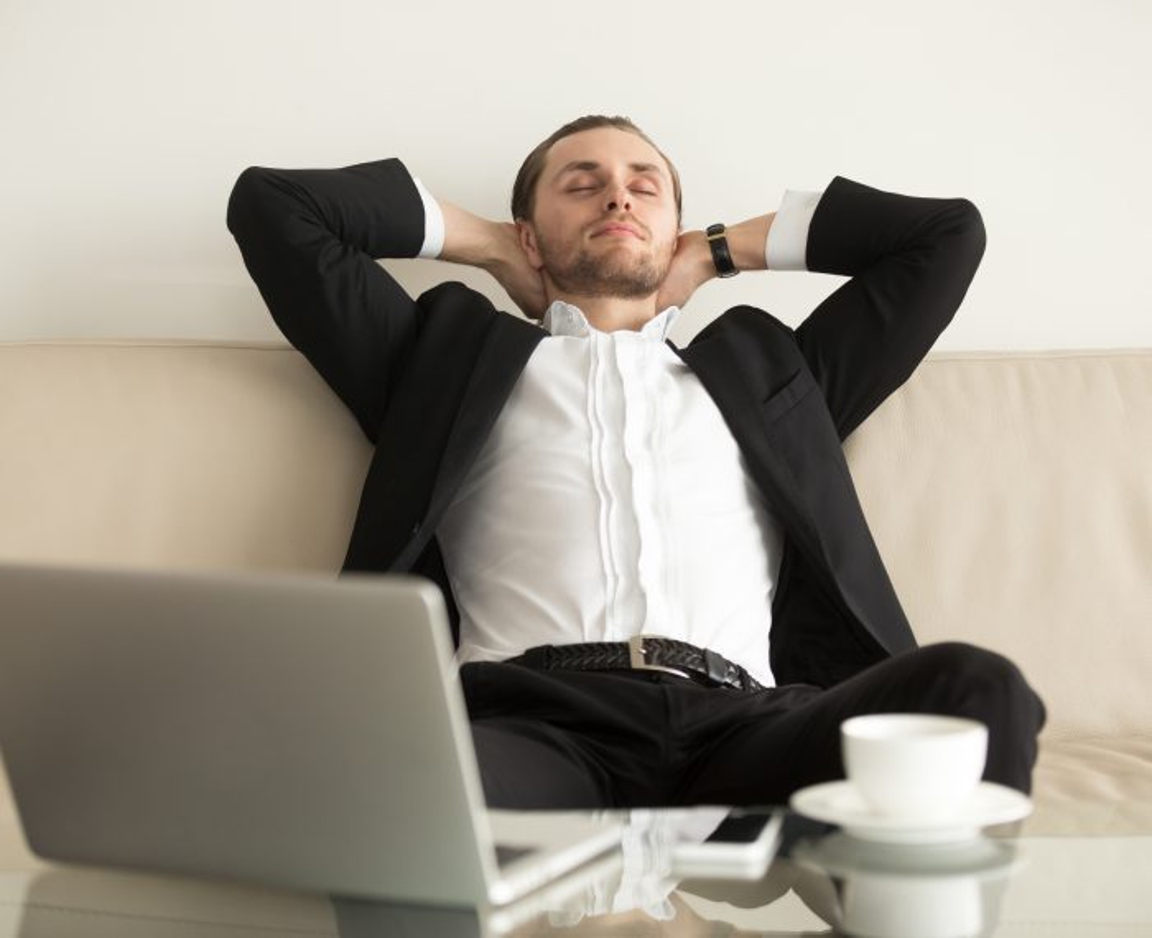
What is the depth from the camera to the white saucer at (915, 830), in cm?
101.7
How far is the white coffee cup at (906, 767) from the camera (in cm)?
99.6
